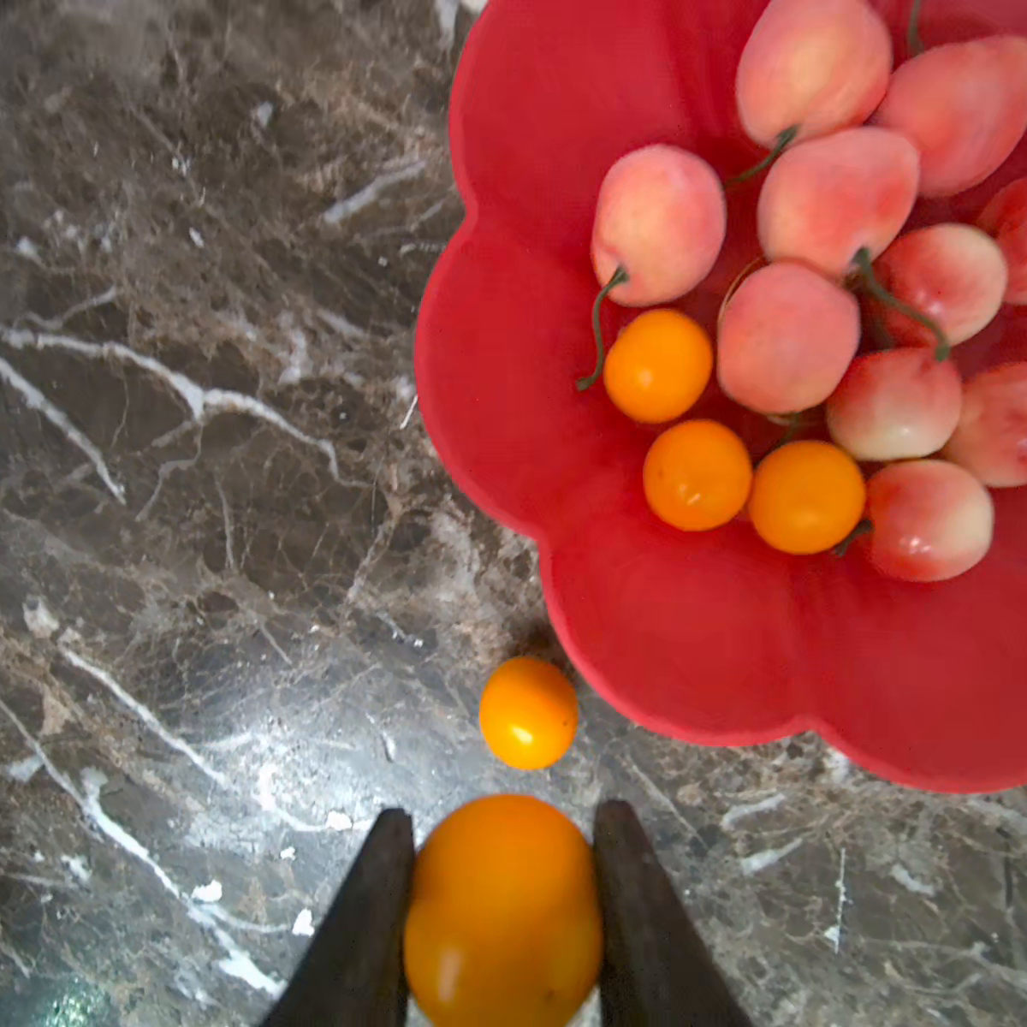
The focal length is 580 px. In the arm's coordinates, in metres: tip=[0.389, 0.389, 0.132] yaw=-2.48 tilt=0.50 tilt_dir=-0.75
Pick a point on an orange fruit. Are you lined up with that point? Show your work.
Orange fruit: pixel (501, 908)
Going straight down, the gripper lands at: (507, 839)
Offset right in the picture ≈ 0.001 m
Offset up in the picture ≈ -0.001 m
Picture right, in the arm's axes = (cos(yaw), sin(yaw)) = (cos(-2.48), sin(-2.48)) = (-0.789, -0.614)
Picture up, in the arm's axes = (-sin(yaw), cos(yaw)) = (0.614, -0.789)
Move = offset right * picture right + offset up * picture up = 0.001 * (-0.789, -0.614) + (-0.001) * (0.614, -0.789) = (-0.001, 0.000) m
Goal = tip + move = (0.389, 0.389) + (-0.001, 0.000) = (0.388, 0.389) m
Length of the move = sqrt((-0.001)^2 + 0.000^2) = 0.001 m
Lined up (within 0.02 m)? 0.001 < 0.02, so yes
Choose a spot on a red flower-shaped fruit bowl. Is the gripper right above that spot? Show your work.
Red flower-shaped fruit bowl: pixel (709, 640)
Going straight down, the gripper lands at: (507, 839)
Offset right in the picture ≈ 0.054 m
Offset up in the picture ≈ 0.017 m
Picture right, in the arm's axes = (cos(yaw), sin(yaw)) = (cos(-2.48), sin(-2.48)) = (-0.789, -0.614)
Picture up, in the arm's axes = (-sin(yaw), cos(yaw)) = (0.614, -0.789)
Move = offset right * picture right + offset up * picture up = 0.054 * (-0.789, -0.614) + 0.017 * (0.614, -0.789) = (-0.032, -0.047) m
Goal = tip + move = (0.389, 0.389) + (-0.032, -0.047) = (0.357, 0.342) m
Length of the move = sqrt((-0.032)^2 + (-0.047)^2) = 0.057 m
Lined up (within 0.02 m)? 0.057 >= 0.02, so no
